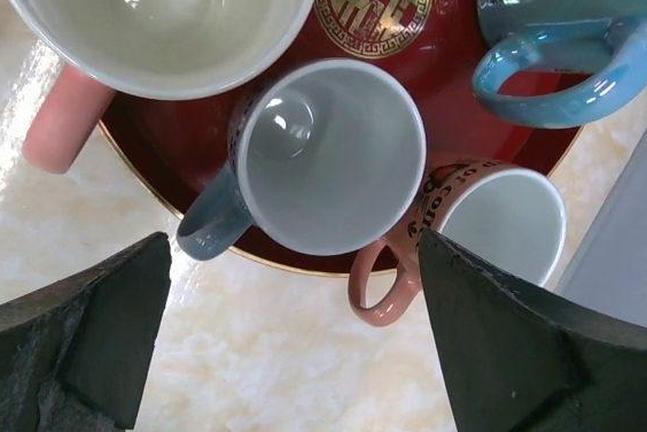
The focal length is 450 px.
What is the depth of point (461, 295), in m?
0.111
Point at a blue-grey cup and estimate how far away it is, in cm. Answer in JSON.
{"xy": [324, 168], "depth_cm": 19.8}
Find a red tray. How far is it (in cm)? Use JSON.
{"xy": [395, 4], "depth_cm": 23.9}
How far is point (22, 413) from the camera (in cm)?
6.9
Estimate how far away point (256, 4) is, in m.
0.143
